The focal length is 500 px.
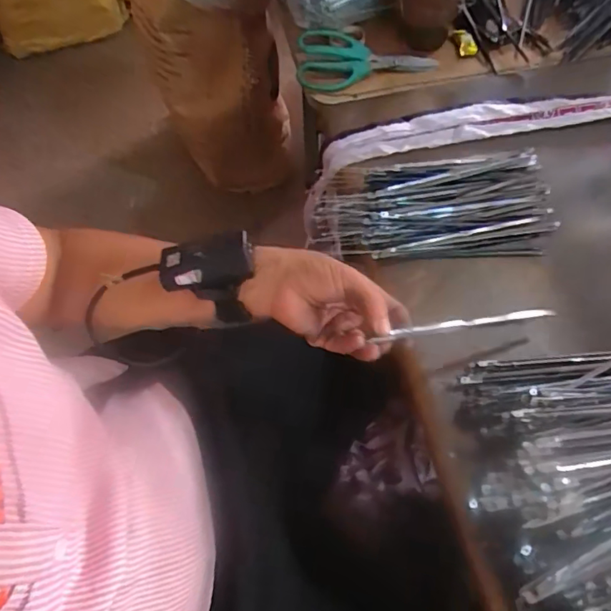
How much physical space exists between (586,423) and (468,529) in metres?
0.12

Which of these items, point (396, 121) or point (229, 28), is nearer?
point (396, 121)

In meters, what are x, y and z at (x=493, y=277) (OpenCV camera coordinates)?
(0.190, -0.028, 0.505)

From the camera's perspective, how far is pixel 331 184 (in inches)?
22.66

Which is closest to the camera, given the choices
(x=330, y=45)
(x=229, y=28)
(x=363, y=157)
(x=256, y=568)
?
(x=256, y=568)

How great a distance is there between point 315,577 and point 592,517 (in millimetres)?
312

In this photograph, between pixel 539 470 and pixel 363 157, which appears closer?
pixel 539 470

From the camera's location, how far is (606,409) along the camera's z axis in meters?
0.40

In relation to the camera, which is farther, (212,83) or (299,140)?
(299,140)

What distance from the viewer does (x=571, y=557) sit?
34.4 cm

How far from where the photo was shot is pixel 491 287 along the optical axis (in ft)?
1.64

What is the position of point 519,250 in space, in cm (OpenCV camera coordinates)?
(22.4, -5.8, 52.2)

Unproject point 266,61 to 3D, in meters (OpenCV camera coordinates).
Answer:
(-0.083, -0.518, 1.063)

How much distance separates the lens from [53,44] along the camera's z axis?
1.53 m

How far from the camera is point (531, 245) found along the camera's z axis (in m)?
0.52

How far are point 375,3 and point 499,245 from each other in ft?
1.22

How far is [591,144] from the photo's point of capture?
596 millimetres

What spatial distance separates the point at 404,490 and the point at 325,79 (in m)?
0.72

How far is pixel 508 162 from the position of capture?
0.56m

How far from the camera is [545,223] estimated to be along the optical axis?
0.52 m

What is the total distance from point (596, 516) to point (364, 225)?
12.63 inches

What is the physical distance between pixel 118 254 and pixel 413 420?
0.62 metres

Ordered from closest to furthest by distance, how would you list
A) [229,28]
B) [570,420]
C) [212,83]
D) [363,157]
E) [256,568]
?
1. [570,420]
2. [256,568]
3. [363,157]
4. [229,28]
5. [212,83]
